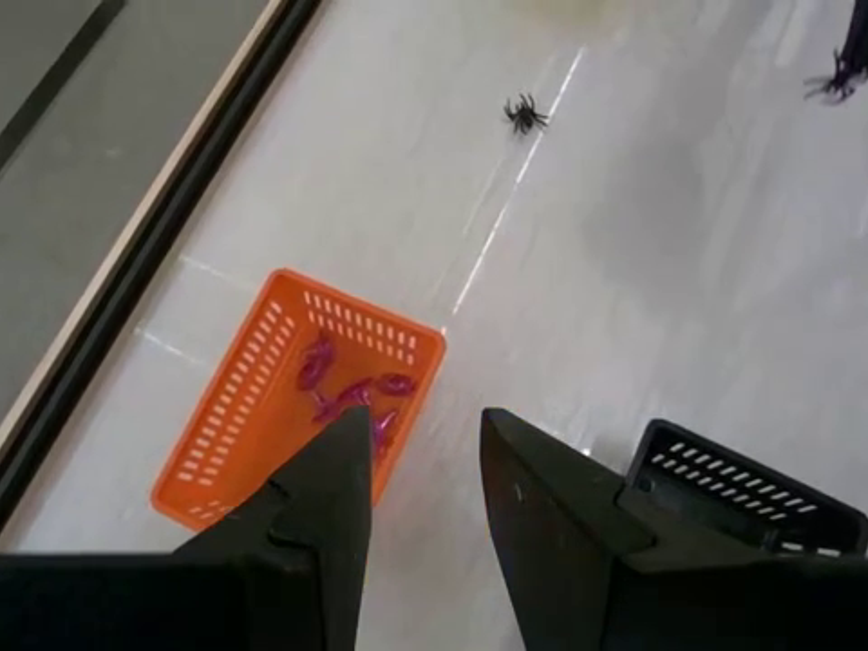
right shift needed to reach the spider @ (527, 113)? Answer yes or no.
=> yes
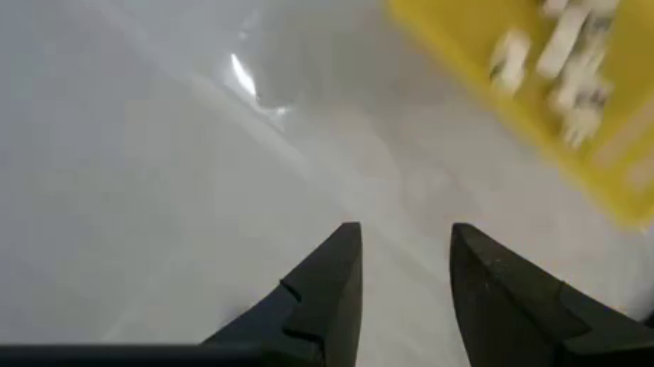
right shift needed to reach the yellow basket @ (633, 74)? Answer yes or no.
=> yes
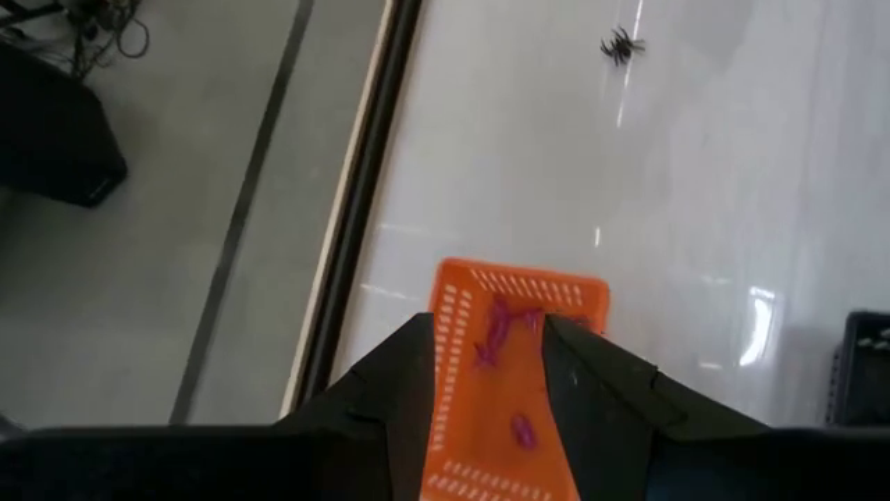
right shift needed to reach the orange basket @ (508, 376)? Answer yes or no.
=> yes
